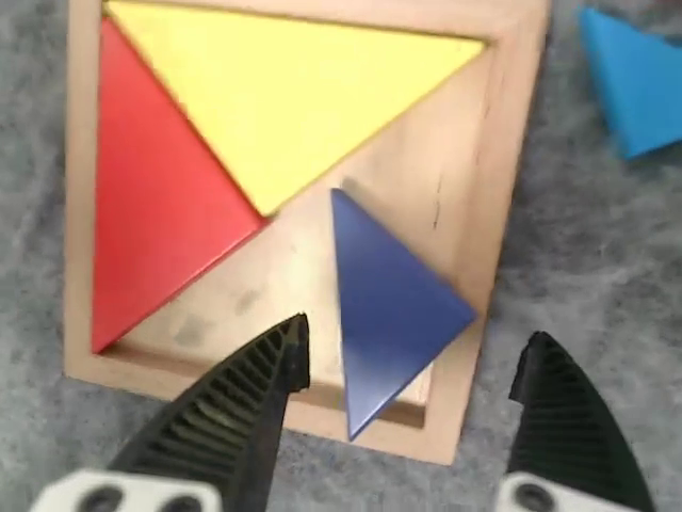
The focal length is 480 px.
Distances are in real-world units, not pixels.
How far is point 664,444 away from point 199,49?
15.9 centimetres

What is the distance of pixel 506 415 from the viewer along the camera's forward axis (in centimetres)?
13.5

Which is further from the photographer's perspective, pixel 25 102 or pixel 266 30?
pixel 25 102

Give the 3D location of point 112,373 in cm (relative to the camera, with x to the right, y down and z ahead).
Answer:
(-7.3, 3.5, 14.7)

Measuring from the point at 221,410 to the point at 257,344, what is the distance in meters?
0.021

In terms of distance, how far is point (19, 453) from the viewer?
0.558ft

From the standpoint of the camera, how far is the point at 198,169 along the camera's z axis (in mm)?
129

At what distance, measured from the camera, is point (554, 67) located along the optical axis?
0.117 metres

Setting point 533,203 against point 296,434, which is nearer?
point 533,203

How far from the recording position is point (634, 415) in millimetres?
128

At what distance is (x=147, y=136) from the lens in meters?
0.129

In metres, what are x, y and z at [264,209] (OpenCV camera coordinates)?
(-0.023, -0.013, 0.128)

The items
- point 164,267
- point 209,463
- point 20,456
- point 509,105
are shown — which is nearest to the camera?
point 209,463

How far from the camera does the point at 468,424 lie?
0.137 meters

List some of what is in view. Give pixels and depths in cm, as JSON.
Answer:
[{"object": "yellow triangle", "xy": [277, 95], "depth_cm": 12.1}, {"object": "square wooden tray", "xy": [509, 160], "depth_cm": 11.5}, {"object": "dark blue triangle", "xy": [389, 300], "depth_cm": 12.3}, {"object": "red triangle", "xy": [156, 203], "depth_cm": 13.3}]

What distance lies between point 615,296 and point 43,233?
168 mm

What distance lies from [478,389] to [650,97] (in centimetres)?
8.4

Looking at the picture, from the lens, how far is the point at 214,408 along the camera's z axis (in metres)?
0.093
